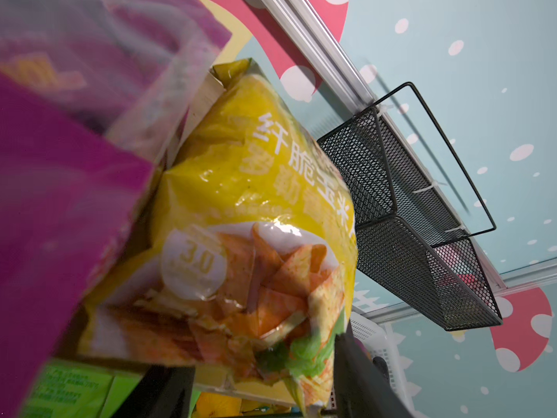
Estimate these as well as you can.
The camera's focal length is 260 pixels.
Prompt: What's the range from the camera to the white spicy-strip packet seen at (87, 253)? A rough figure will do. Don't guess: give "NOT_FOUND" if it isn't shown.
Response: NOT_FOUND

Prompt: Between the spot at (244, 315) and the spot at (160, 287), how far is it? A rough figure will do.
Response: 28 millimeters

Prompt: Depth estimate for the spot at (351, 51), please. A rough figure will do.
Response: 315 millimeters

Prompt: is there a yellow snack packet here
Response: yes

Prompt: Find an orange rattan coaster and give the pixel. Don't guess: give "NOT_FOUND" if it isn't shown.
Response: NOT_FOUND

